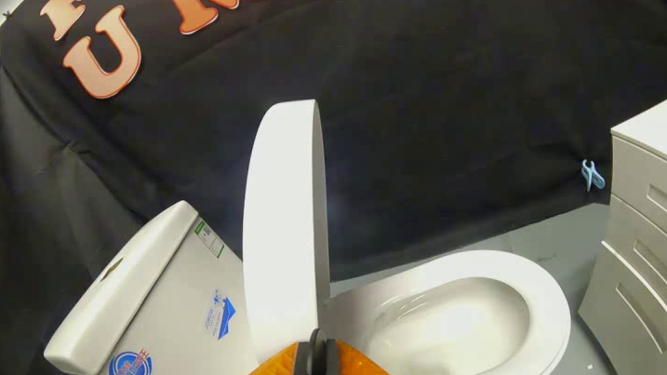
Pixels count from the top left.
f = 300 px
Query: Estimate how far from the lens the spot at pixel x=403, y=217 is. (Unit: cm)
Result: About 110.9 centimetres.
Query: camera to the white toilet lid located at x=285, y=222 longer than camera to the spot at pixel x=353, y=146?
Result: No.
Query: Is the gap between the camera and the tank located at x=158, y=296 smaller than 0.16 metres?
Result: No.
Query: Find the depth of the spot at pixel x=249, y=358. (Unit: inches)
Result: About 13.0 inches.
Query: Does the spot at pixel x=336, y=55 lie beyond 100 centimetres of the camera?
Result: No.
